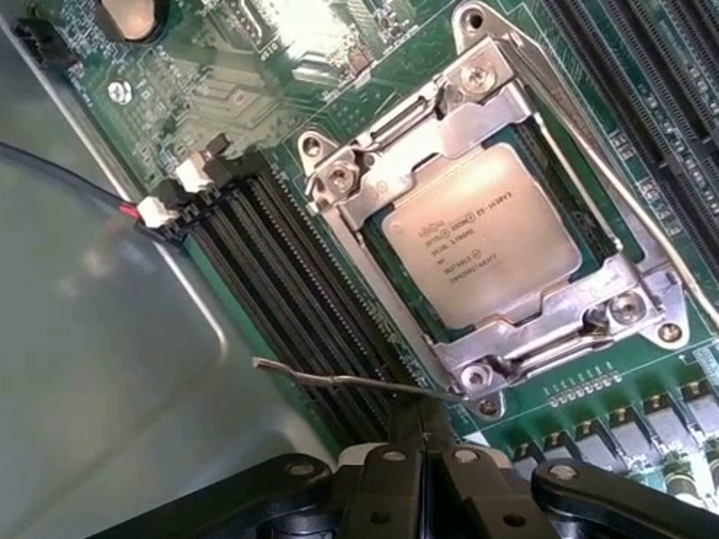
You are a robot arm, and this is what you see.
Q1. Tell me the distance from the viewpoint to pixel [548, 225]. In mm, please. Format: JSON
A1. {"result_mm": 144}

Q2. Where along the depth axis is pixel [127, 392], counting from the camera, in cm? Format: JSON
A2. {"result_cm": 16.2}

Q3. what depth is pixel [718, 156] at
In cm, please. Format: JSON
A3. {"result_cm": 12.8}

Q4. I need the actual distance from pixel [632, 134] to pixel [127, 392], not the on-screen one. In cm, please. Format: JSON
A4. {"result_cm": 14.9}

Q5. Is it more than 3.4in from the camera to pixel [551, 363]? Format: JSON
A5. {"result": true}

